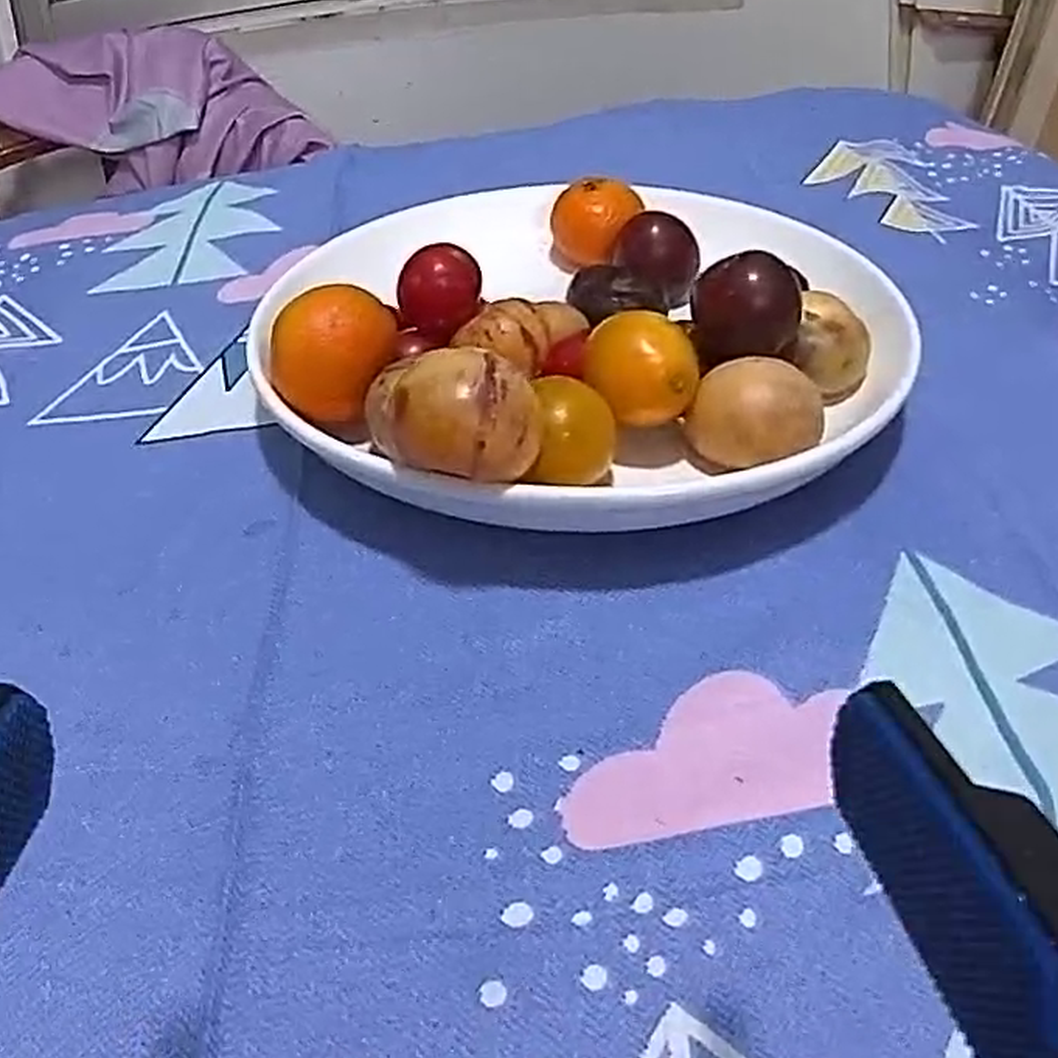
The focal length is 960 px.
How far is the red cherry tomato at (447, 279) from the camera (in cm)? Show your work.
Physical span ≈ 3.4 cm
Edge pixels: (404, 323), (471, 256)
Span in the image = √((471 - 404)² + (323 - 256)²) = 95 px
Depth = focal length × physical span / span in the image = 960 × 3.4 / 95 = 34.4 cm
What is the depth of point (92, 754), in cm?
24.2
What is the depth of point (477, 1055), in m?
0.168
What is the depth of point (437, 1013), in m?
0.177
